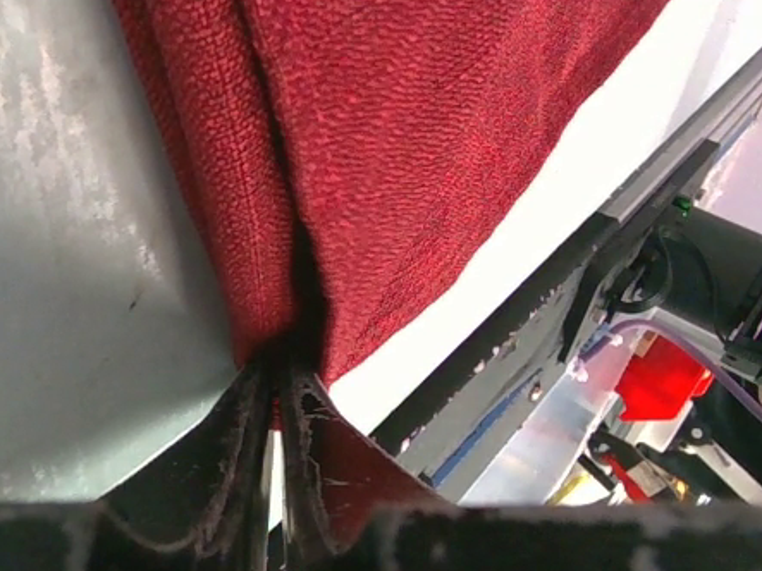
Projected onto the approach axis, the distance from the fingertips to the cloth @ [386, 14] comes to 2.4 centimetres.
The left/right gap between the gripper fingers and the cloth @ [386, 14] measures 1.9 centimetres right.
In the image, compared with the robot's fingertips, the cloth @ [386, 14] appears higher.
